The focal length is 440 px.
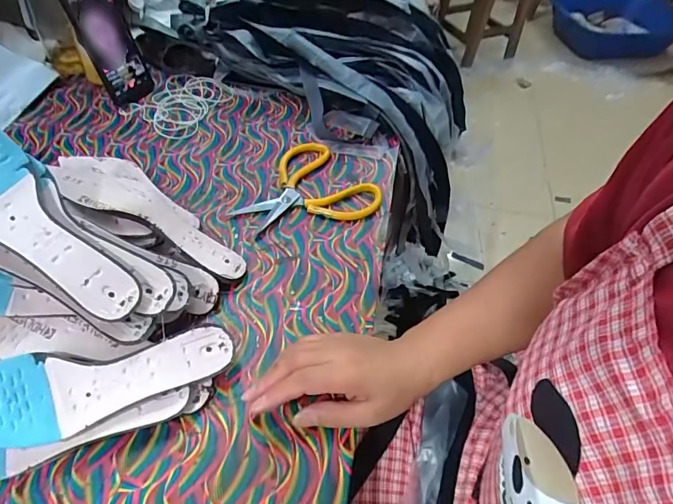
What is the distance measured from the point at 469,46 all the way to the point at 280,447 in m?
2.123

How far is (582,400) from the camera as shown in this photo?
0.750 feet

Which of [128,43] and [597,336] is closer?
[597,336]

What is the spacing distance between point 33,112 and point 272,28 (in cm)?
39.8

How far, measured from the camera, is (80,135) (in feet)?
2.017

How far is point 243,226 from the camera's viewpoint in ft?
1.759

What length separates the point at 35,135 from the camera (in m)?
0.614

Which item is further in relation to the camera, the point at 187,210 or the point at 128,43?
the point at 128,43

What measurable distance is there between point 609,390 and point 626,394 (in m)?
0.010

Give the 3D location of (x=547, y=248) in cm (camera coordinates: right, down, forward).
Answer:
(19.3, -0.3, 42.6)

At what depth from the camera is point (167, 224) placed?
0.459 metres

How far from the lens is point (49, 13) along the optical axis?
69.5 cm

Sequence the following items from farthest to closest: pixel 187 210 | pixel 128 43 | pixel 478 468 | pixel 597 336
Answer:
pixel 128 43 > pixel 187 210 > pixel 478 468 > pixel 597 336

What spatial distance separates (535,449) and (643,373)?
7.9 centimetres

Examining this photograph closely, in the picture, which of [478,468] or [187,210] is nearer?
[478,468]

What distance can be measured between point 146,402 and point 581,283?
0.341 metres

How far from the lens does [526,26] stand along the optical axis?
226.8 cm

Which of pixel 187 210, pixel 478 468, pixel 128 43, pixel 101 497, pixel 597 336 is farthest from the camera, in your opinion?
pixel 128 43

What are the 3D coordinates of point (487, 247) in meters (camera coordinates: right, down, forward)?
(0.490, -0.015, 1.496)

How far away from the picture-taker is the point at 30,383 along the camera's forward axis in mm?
342

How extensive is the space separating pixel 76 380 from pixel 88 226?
13.8 cm

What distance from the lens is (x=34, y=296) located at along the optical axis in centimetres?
37.5

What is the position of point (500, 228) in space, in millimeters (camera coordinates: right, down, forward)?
(545, -79, 1532)
